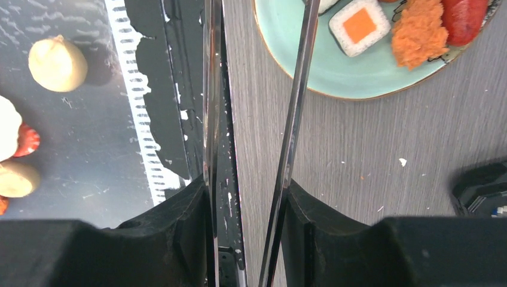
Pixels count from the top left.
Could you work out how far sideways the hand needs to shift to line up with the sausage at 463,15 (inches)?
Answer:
6.4 to the right
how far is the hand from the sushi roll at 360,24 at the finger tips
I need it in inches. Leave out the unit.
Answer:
6.6
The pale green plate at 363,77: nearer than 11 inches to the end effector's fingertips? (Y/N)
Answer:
Y
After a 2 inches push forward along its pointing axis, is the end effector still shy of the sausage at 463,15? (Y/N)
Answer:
Y
